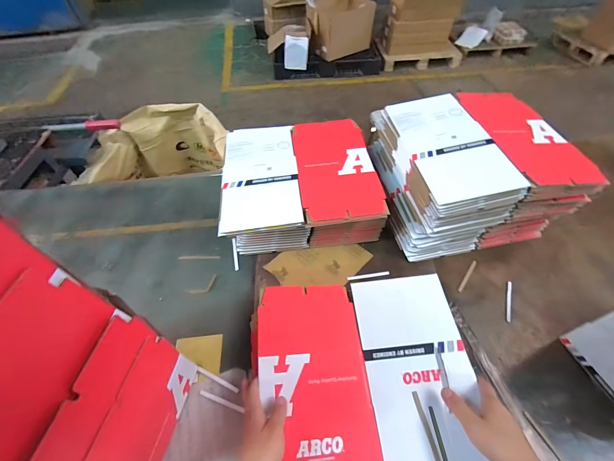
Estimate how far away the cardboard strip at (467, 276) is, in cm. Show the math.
Endpoints: (476, 260), (459, 292)
Real span ≈ 8.1 cm
Span in pixels = sqrt((476 - 459)^2 + (292 - 260)^2) = 36 px
Focal length ≈ 290 px
Depth = focal length * real span / span in pixels = 290 * 8.1 / 36 = 65.2 cm
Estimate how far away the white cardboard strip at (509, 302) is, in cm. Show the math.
Endpoints: (509, 281), (508, 322)
Real span ≈ 8.7 cm
Span in pixels = sqrt((509 - 508)^2 + (322 - 281)^2) = 41 px
Depth = focal length * real span / span in pixels = 290 * 8.7 / 41 = 61.5 cm
